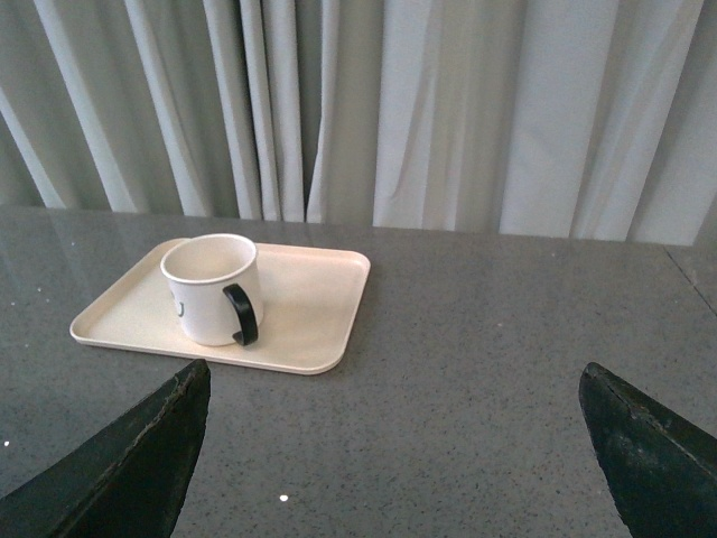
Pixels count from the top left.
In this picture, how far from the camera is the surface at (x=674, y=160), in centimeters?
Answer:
Around 55.6 centimeters
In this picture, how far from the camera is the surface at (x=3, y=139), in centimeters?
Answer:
Around 74.1 centimeters
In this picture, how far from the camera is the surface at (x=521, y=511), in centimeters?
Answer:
Around 30.9 centimeters
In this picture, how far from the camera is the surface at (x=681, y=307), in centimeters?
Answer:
Around 50.5 centimeters
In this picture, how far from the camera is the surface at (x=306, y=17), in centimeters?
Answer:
Around 54.8 centimeters
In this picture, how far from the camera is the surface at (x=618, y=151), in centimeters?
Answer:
Around 54.2 centimeters
